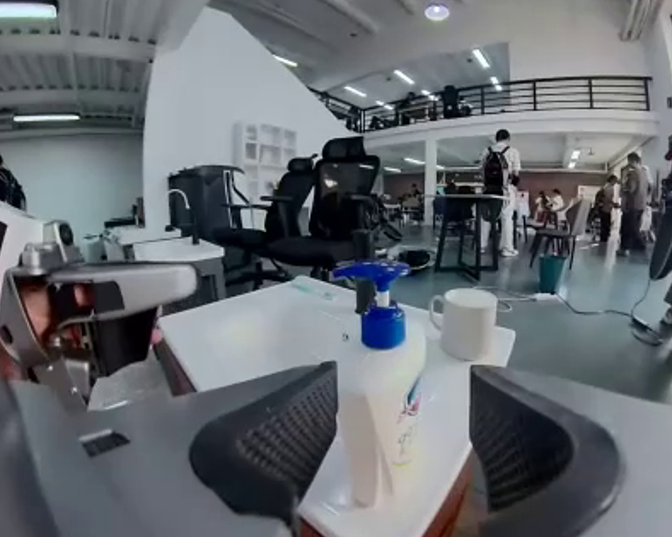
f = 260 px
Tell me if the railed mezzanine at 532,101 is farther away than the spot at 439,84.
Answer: No
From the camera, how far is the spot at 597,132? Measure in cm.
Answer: Approx. 309cm
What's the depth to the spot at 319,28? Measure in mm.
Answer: Approx. 5722mm
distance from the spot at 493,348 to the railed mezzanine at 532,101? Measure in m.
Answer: Approx. 6.75m
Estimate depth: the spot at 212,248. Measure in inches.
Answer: Approx. 56in
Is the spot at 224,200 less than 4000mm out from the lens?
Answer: Yes
